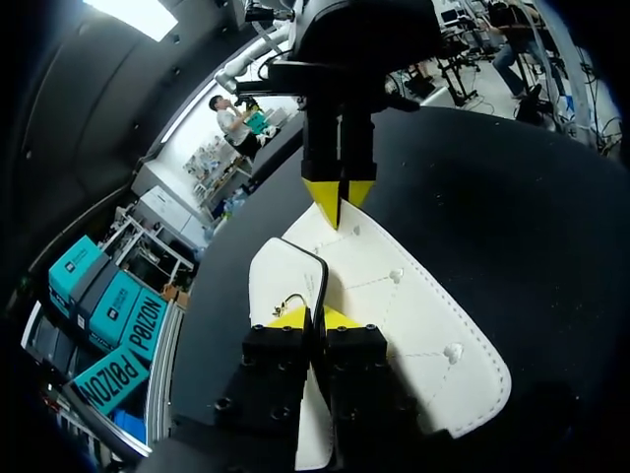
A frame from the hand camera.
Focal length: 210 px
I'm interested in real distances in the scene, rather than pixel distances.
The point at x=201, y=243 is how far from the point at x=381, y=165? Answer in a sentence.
The 3D distance between the point at x=381, y=165 and the point at x=201, y=243 comes to 4364 mm.

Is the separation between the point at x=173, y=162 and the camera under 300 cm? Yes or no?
No

